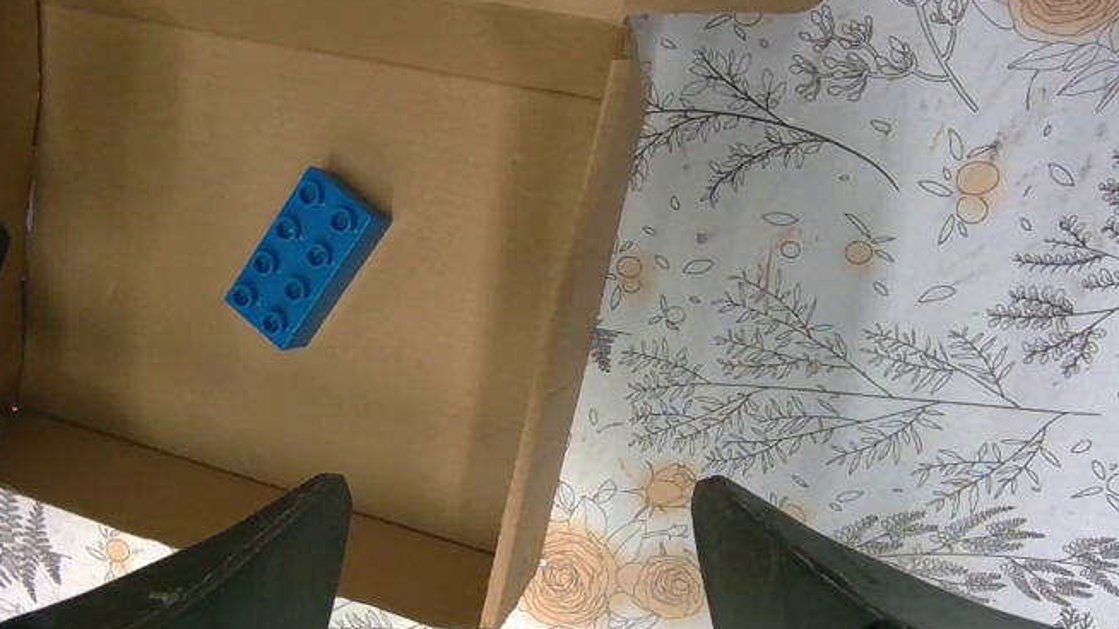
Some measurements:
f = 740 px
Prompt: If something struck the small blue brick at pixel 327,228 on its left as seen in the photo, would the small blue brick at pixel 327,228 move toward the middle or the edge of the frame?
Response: the middle

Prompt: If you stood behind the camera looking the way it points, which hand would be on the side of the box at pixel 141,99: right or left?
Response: left

